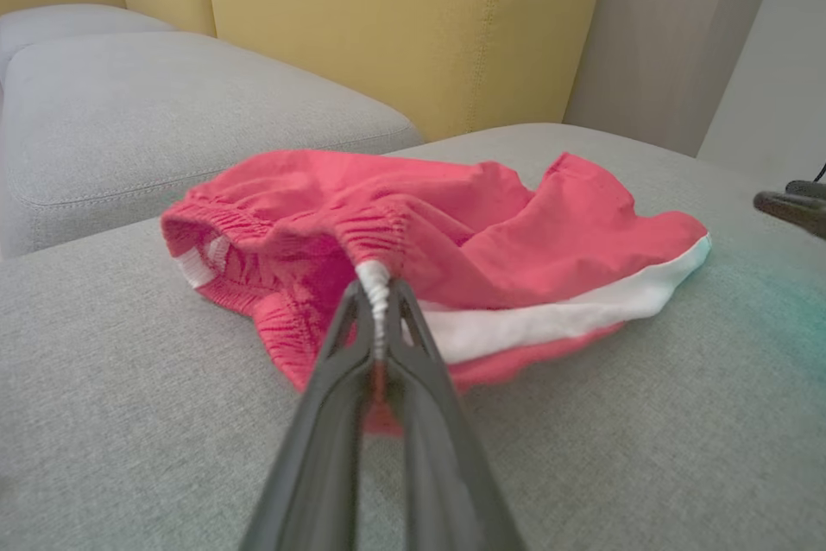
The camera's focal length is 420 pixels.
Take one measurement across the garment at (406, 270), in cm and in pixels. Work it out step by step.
True size ≈ 29.5 cm
Opposite edges: (182, 270), (693, 270)
Apparent size = 693 − 182 = 511 px
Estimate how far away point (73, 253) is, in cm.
27.3
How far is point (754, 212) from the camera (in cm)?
35.1
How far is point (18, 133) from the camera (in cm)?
54.0
